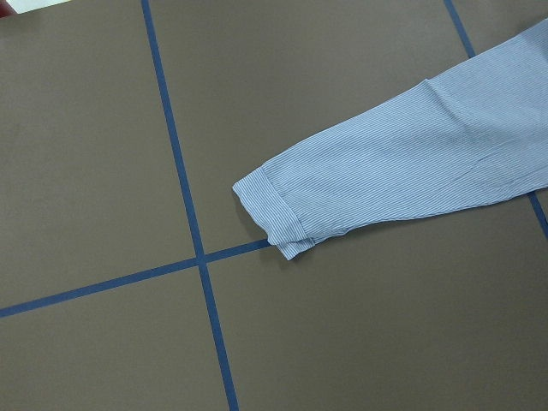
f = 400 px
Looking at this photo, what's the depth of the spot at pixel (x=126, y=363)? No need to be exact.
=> 44cm.
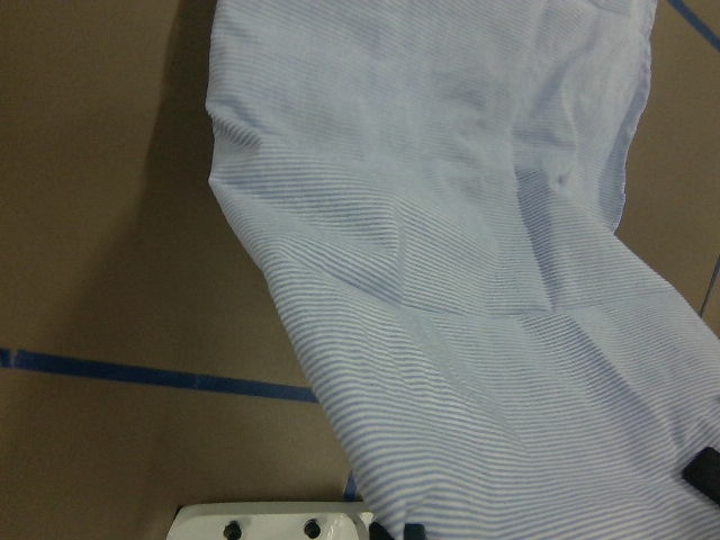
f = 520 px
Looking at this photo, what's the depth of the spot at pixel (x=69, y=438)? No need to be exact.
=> 30cm.
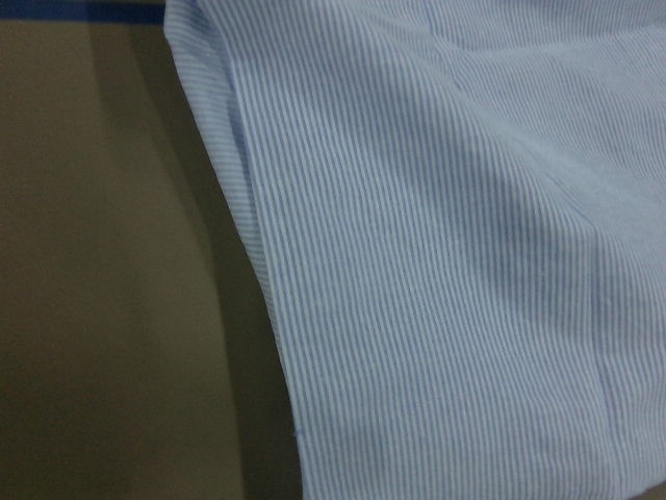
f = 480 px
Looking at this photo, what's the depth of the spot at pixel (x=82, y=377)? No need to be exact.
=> 17cm.
